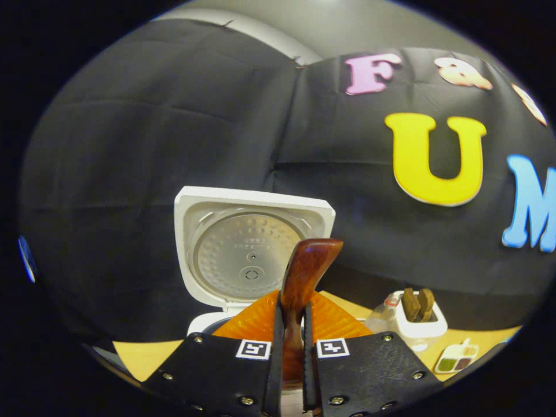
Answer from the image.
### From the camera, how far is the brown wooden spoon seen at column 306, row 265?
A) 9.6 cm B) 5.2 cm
A

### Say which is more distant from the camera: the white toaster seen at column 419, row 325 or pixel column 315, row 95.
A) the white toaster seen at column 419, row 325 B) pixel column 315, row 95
B

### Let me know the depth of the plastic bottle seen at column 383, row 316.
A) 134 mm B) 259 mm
B

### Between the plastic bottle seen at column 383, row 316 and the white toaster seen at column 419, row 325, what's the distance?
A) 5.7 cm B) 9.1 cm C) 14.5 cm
B

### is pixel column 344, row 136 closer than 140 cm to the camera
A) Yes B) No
A

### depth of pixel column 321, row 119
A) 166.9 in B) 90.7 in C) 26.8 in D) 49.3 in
C

